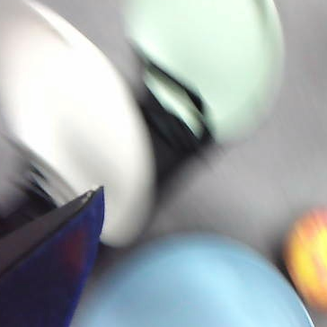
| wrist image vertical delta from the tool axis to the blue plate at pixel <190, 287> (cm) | 21.1 down |
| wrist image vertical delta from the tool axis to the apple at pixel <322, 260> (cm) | 16.1 down |
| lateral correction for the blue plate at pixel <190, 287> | left |
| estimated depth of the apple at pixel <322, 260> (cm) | 34.1 |
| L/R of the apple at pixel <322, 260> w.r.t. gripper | right |
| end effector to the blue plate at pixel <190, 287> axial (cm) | 18.6 |
